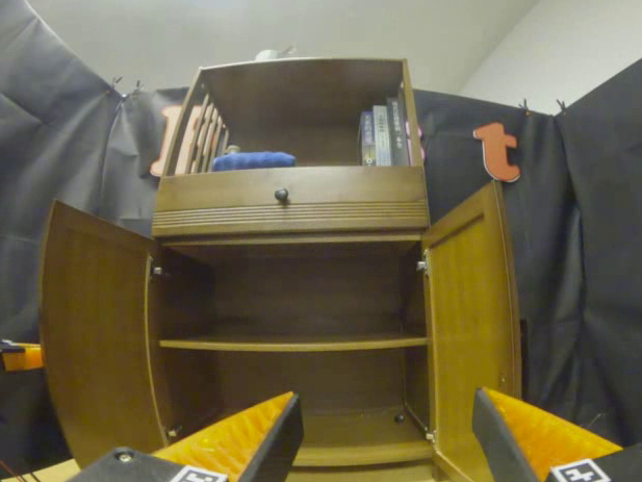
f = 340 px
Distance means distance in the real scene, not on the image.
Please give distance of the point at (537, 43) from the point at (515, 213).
About 160.6 cm.

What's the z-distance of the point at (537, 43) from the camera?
About 148.2 cm.

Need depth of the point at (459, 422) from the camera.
About 43.3 cm.

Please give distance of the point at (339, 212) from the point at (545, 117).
About 129.2 cm.

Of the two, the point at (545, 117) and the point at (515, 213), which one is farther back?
The point at (545, 117).

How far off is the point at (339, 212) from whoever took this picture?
About 62.7 cm.

